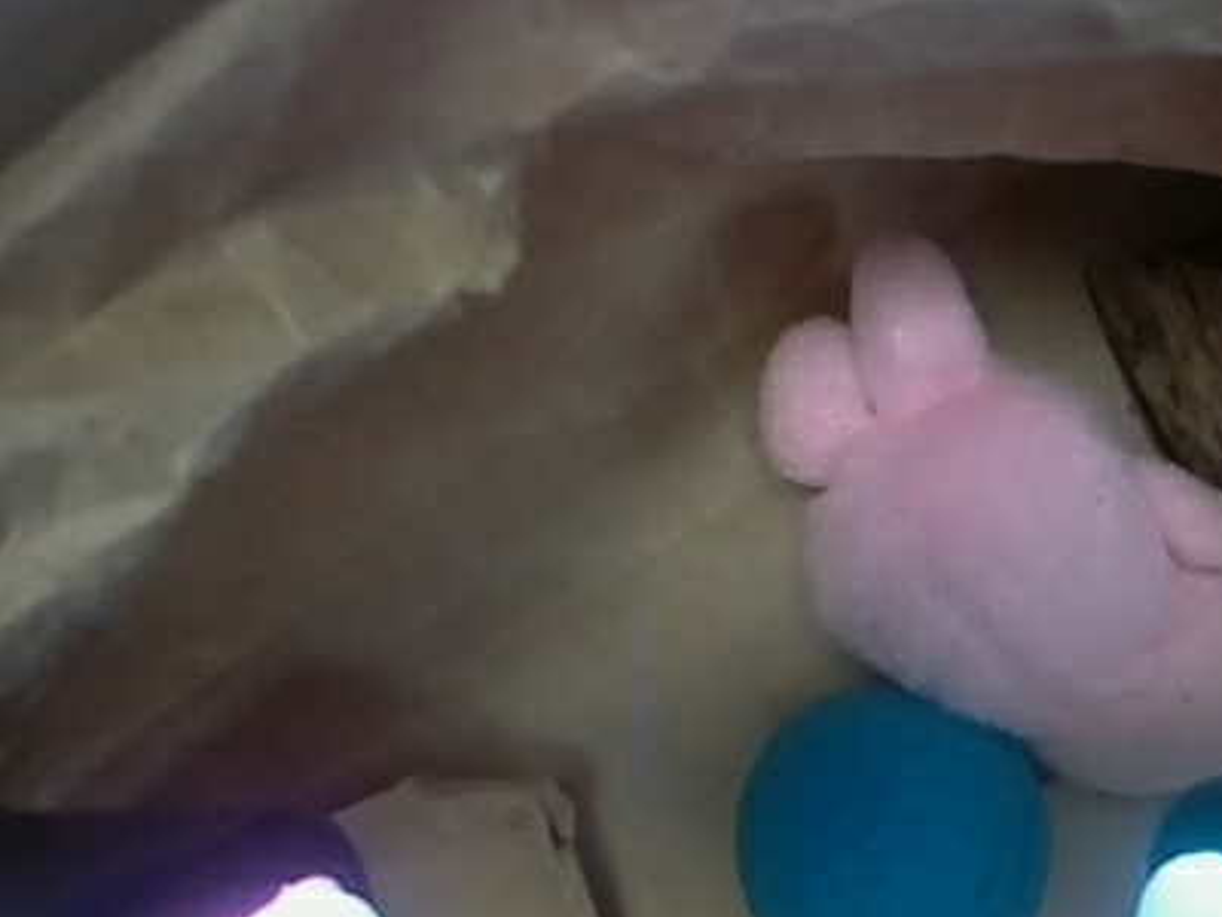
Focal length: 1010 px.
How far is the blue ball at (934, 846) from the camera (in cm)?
12.0
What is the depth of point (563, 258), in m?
0.118
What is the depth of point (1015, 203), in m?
0.134
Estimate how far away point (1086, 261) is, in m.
0.135
